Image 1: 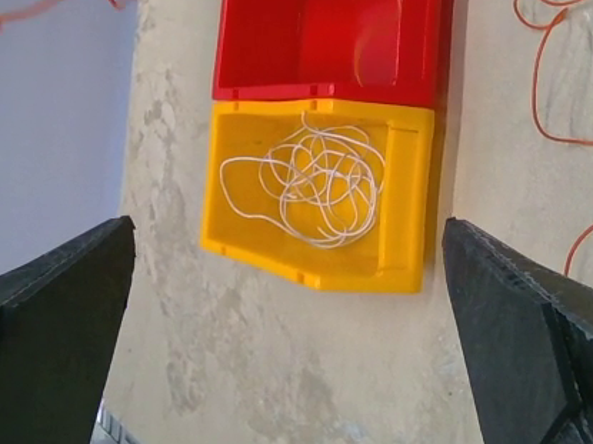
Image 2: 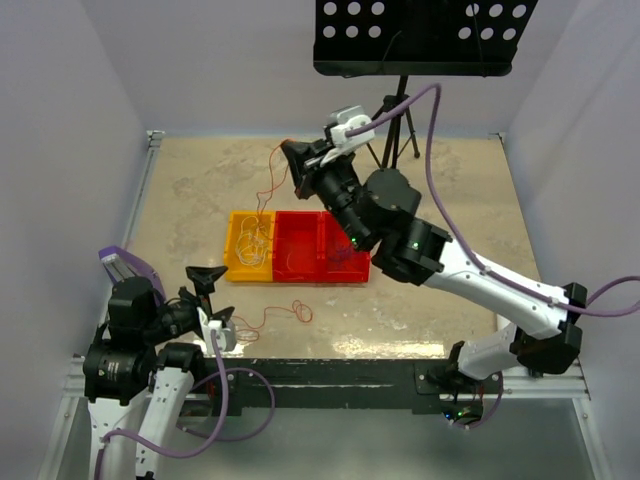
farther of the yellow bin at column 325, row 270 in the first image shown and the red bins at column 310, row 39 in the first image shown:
the red bins
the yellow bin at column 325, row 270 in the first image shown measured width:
12.1 cm
